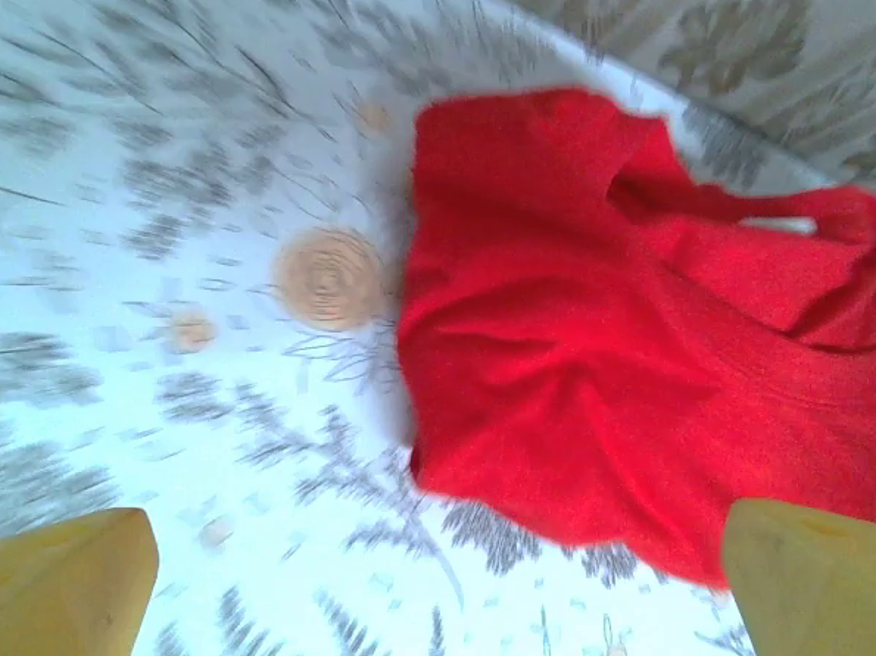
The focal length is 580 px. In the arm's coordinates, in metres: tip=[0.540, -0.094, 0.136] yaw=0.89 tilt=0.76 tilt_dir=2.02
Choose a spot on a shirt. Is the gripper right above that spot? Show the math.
Shirt: pixel (613, 349)
Spot straight below the gripper: (311, 489)
Offset right in the image ≈ 0.090 m
Offset up in the image ≈ 0.045 m
Image right, in the arm's axes = (cos(yaw), sin(yaw)) = (cos(0.89), sin(0.89)) = (0.629, 0.777)
Image up, in the arm's axes = (-sin(yaw), cos(yaw)) = (-0.777, 0.629)
Move = offset right × image right + offset up × image up = 0.090 × (0.629, 0.777) + 0.045 × (-0.777, 0.629) = (0.022, 0.098) m
Target = tip + move = (0.540, -0.094) + (0.022, 0.098) = (0.562, 0.004) m
Length of the move = √(0.022² + 0.098²) = 0.100 m
Lined up (within 0.02 m)? 0.100 ≥ 0.02, so no
